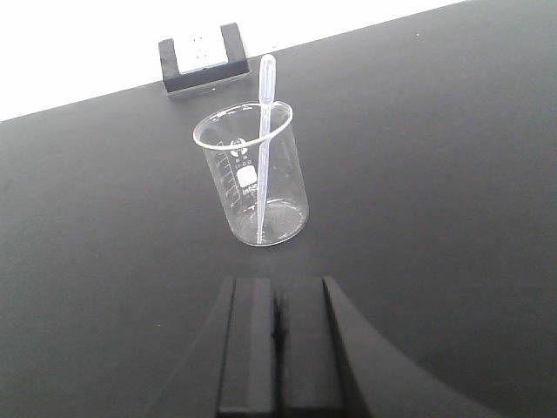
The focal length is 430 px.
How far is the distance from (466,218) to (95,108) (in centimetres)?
66.5

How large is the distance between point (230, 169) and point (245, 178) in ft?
0.044

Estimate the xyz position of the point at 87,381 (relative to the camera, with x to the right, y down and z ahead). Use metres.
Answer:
(-0.120, 0.117, 0.271)

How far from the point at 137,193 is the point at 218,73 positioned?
34.3 centimetres

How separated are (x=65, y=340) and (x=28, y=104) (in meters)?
0.664

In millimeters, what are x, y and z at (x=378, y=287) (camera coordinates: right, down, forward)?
(65, 60, 282)

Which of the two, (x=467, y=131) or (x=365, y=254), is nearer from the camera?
(x=365, y=254)

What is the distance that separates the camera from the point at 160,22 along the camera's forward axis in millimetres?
763

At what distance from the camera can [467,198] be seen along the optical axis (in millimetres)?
338

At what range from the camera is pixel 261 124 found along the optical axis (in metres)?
0.351

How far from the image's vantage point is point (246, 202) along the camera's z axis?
0.323 metres

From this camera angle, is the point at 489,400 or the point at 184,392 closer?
the point at 184,392

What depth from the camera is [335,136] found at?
18.61 inches

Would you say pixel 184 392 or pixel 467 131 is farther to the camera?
pixel 467 131

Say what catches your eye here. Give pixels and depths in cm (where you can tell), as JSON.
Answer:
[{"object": "transparent chemical", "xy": [263, 131]}, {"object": "matte black flat worktop", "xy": [452, 192], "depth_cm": 34.8}, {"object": "small clear glass beaker", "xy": [287, 192]}]

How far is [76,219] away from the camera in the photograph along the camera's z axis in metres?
0.450

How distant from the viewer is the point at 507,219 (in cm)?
31.0

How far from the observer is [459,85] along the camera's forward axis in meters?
0.509
